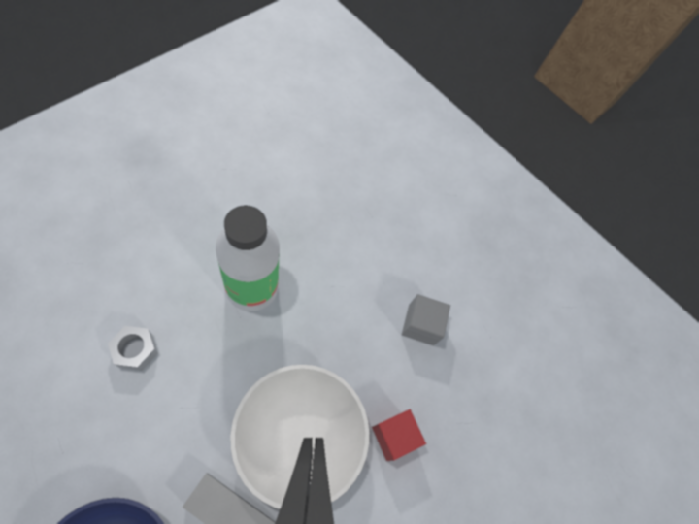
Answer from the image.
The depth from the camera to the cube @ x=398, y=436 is 379 millimetres.
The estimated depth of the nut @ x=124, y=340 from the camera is 397 millimetres.
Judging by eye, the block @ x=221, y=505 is 352 millimetres from the camera.
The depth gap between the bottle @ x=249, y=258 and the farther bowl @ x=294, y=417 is 52 millimetres.
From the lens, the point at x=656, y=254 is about 1353 millimetres away.
